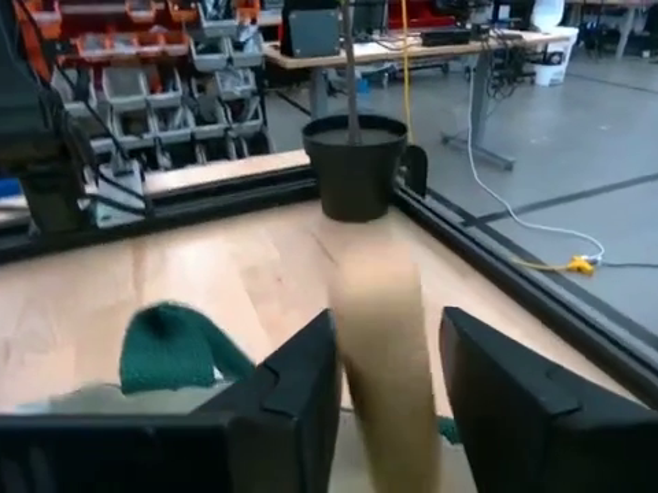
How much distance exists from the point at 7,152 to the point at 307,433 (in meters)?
0.472

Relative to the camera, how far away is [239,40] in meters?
1.909

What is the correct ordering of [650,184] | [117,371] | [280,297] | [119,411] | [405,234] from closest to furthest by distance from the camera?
[119,411] < [117,371] < [280,297] < [405,234] < [650,184]

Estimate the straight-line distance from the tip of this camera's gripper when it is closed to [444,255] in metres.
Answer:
0.350

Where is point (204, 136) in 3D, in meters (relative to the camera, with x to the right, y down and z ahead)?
(-0.564, -0.504, 2.041)

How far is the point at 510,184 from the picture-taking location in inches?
103.53

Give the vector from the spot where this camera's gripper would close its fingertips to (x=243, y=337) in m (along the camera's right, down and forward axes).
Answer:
(-0.083, 0.054, 0.247)

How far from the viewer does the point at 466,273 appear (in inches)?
16.36

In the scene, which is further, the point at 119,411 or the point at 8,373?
the point at 8,373

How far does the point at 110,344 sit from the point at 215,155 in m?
1.869

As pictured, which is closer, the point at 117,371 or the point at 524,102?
the point at 117,371

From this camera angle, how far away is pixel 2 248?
0.452m

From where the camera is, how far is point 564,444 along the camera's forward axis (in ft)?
0.176

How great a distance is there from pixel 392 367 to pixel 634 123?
4408 millimetres

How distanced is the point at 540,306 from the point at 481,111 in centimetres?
271.8

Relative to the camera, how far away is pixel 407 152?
0.587 metres

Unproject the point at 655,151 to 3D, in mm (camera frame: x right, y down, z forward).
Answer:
(2301, -671, 2996)

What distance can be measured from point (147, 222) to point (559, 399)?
0.499m

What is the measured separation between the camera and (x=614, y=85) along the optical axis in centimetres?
471.2

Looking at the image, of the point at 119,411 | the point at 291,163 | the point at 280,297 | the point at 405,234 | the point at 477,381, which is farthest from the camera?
the point at 291,163

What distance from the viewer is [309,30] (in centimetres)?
199.5

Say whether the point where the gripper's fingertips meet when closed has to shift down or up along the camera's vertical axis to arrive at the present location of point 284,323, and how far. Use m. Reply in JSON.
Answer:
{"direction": "down", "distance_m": 0.045}

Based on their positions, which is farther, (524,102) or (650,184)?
(524,102)

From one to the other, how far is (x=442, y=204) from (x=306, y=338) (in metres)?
2.444

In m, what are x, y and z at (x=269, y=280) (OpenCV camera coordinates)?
(-0.056, 0.032, 0.422)

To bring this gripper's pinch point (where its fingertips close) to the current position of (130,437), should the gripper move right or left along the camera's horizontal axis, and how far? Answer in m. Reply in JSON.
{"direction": "left", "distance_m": 0.030}

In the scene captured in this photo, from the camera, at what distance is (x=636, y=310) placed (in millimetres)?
1609
